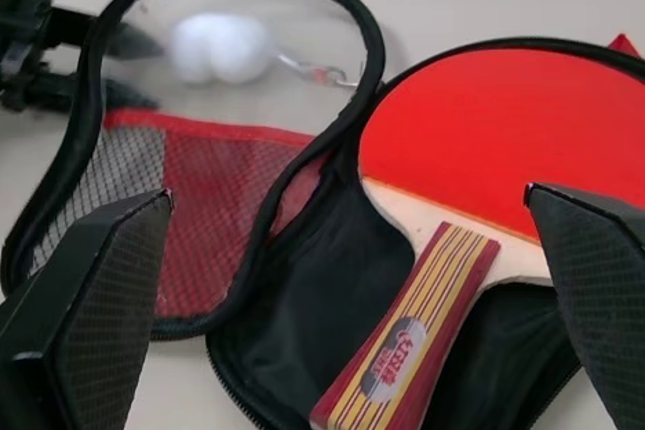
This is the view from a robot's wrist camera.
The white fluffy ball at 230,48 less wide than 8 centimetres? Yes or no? yes
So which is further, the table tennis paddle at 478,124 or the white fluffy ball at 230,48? the white fluffy ball
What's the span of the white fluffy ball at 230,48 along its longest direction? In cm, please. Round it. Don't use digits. six centimetres
